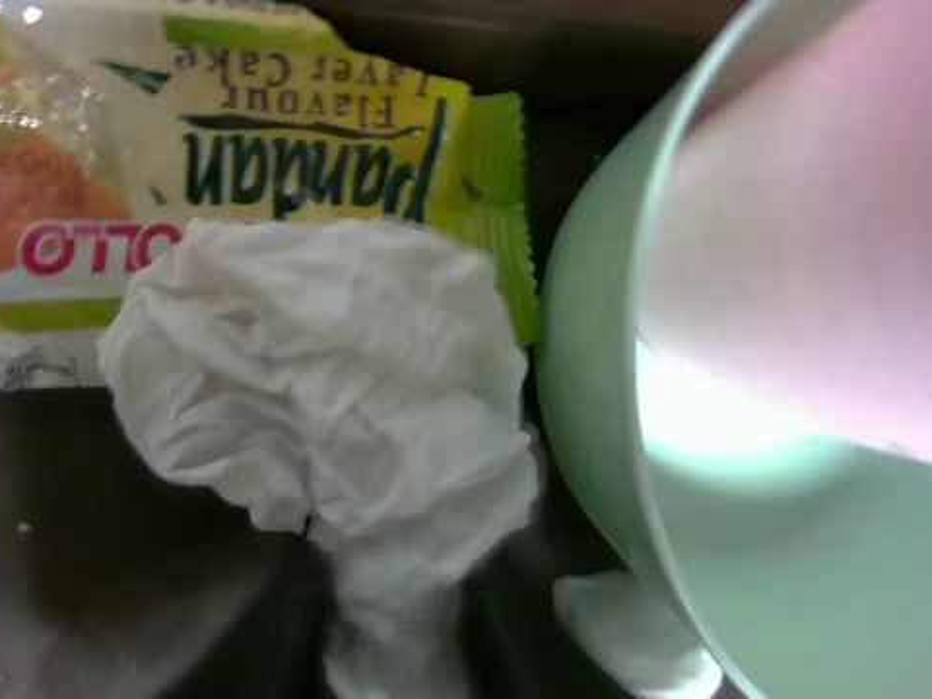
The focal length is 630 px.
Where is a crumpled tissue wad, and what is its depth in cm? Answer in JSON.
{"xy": [327, 397], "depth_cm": 8.2}
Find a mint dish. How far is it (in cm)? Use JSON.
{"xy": [676, 507], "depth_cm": 12.9}
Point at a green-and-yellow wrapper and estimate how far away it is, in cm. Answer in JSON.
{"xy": [55, 175], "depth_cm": 8.5}
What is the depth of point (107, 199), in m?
0.088
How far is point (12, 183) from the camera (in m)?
0.083
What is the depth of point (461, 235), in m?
0.106
